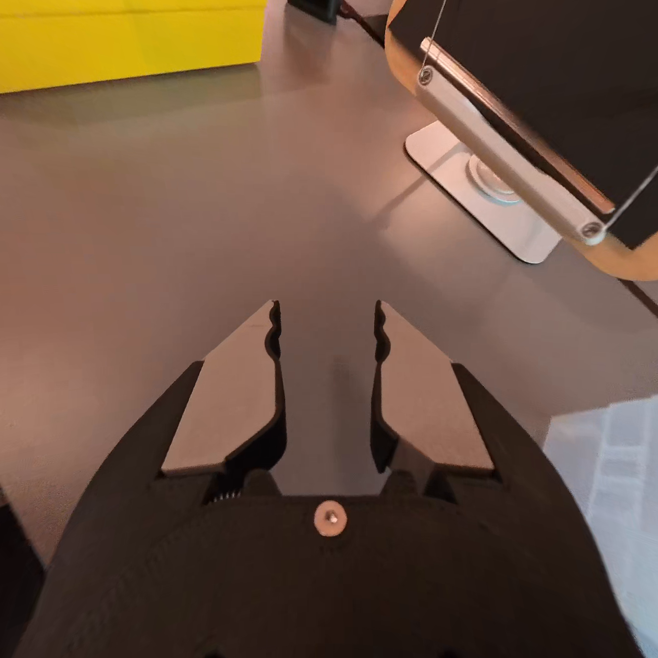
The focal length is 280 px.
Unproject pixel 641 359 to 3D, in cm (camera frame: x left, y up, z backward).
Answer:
(-35.9, -3.5, -31.7)

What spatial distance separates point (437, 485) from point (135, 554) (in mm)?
60

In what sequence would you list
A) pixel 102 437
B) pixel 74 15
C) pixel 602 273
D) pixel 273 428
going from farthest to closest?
pixel 602 273, pixel 74 15, pixel 102 437, pixel 273 428

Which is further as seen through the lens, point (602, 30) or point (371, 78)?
point (371, 78)

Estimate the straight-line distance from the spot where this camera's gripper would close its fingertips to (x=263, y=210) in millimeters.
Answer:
162

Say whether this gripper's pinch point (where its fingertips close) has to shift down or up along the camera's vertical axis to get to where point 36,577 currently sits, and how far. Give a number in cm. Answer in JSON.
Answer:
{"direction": "down", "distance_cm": 15.2}

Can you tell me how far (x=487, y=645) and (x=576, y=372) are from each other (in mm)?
344

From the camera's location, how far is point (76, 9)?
219 mm

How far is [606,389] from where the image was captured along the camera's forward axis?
288 millimetres

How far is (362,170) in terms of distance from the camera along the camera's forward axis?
318 mm

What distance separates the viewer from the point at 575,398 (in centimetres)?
27.4

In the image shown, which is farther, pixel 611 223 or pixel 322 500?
pixel 611 223

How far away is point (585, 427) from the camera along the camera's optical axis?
22.1 centimetres

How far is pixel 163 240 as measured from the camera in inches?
9.02

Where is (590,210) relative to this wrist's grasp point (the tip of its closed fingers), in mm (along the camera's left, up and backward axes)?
(-218, 84, -77)

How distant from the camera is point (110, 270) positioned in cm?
21.0

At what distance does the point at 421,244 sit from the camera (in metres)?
0.298

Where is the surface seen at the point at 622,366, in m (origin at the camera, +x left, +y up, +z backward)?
(-0.325, -0.041, -0.306)

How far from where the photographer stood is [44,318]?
0.619 feet

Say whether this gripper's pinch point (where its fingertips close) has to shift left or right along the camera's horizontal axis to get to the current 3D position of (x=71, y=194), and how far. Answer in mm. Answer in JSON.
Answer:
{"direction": "left", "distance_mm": 209}

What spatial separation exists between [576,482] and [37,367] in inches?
14.89

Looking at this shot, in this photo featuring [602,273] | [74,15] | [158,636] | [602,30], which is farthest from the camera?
[602,273]

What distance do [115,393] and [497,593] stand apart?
21.9cm

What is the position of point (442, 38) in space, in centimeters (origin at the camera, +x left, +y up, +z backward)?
(-9.9, 25.3, -24.0)

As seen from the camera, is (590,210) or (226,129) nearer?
(590,210)

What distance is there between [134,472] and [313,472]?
15.5 cm

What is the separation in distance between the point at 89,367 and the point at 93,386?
1.3 cm
